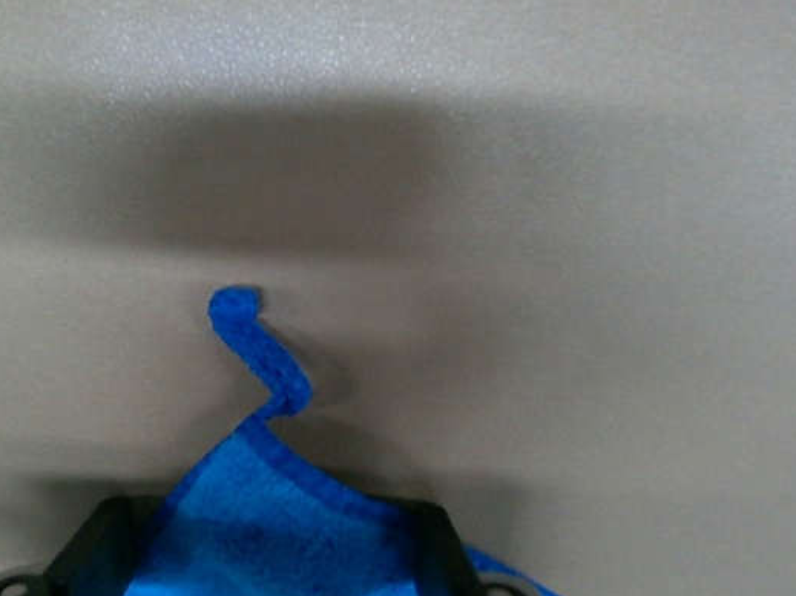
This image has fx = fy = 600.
claw tip to the towel located at x=273, y=570 distance - 3.0 cm
